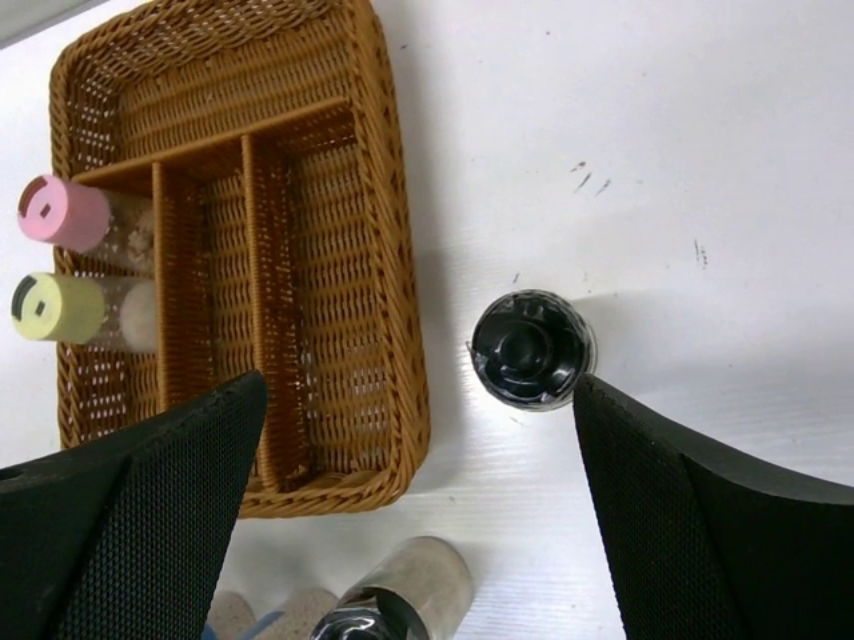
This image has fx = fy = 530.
Question: how much to nudge the hand left or right for the pink-lidded
Give it in cm. Use a full sentence.
Answer: Taken left-right from the claw, the pink-lidded is located 24.8 cm left.

Question: Find the left/right offset of the divided wicker tray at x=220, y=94 relative to the tips of the gripper. Give it in cm. Use a full sentence.
Answer: The lateral move that lines the hand up with the divided wicker tray is 18.5 cm left.

Question: Would moving the gripper 30 cm in its pointing direction leave it still before the pink-lidded? Return a boolean.
Answer: false

